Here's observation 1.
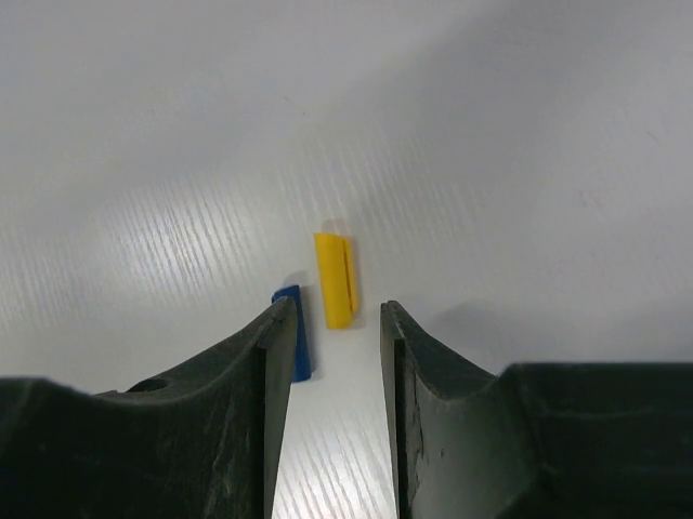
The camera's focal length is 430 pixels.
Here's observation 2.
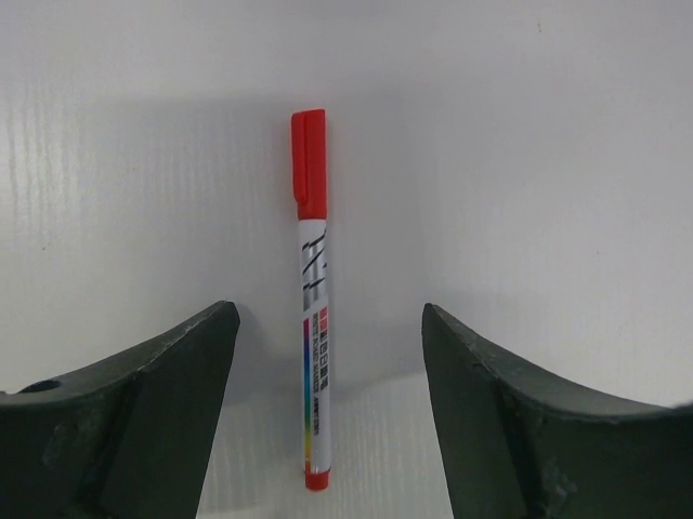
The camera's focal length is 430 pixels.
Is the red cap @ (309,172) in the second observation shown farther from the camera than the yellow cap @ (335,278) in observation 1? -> no
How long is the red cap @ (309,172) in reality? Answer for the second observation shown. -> roughly 1.5in
